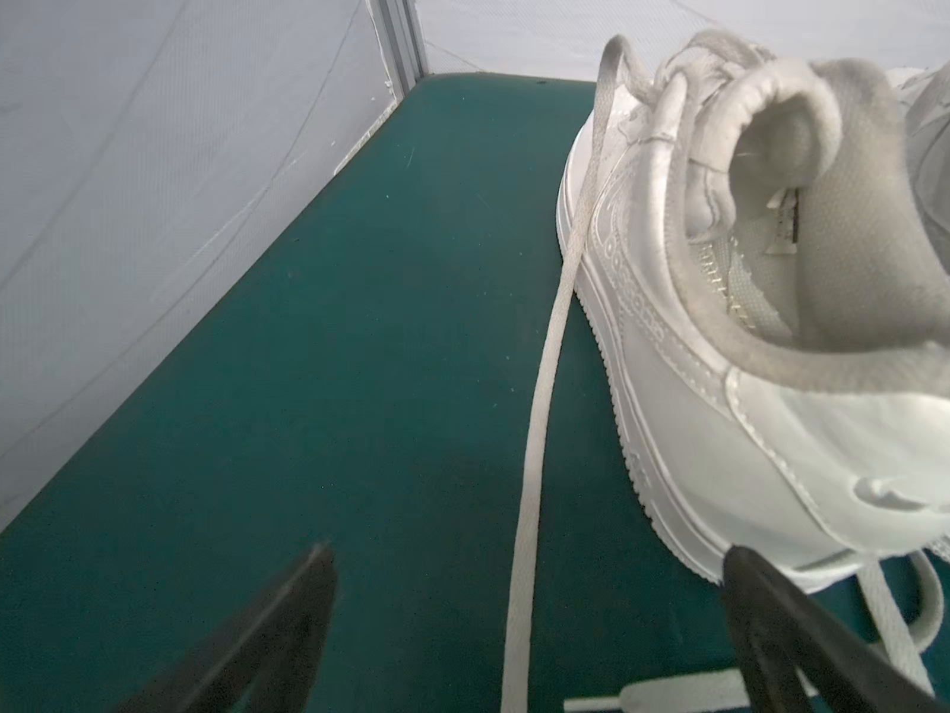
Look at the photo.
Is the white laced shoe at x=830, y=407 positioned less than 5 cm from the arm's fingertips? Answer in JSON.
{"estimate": false}

